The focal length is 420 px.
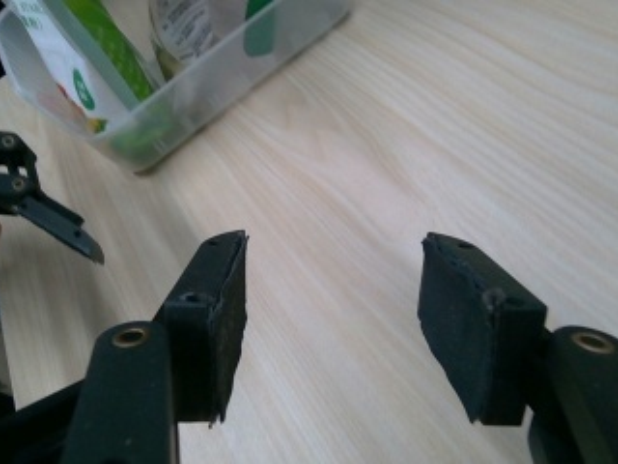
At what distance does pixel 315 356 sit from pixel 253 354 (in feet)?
0.11

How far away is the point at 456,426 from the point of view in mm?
173

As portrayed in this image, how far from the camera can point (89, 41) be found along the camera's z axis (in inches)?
9.39

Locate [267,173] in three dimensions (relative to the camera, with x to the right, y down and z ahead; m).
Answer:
(-0.027, -0.038, 0.271)

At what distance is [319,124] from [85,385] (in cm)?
24.3

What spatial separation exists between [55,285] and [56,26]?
0.16m

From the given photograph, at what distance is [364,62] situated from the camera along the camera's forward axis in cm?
29.4

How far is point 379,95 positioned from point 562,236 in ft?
0.46

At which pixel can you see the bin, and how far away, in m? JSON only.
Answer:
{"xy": [203, 91], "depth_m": 0.284}

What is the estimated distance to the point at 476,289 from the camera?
0.08 metres

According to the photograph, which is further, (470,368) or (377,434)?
(377,434)

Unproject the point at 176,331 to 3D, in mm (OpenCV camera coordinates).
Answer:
(-23, 17, 70)

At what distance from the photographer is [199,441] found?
0.659 feet

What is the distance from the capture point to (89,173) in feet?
1.08

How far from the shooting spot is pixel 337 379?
0.20 meters

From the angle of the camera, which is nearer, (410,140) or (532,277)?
(532,277)

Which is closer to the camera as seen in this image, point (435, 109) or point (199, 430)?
point (199, 430)

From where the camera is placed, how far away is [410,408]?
0.594 feet
